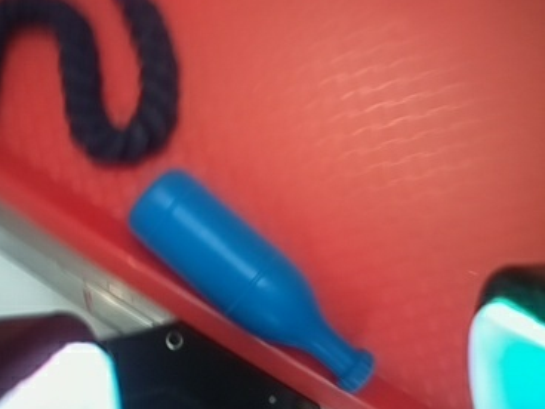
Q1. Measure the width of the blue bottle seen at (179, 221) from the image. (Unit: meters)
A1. 0.030 m

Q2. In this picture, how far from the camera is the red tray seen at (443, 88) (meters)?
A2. 0.203 m

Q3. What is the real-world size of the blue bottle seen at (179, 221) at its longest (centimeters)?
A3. 10.4 cm

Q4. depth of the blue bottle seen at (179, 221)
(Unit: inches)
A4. 6.8 in

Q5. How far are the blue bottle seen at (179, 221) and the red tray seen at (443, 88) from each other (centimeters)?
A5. 11.9 cm

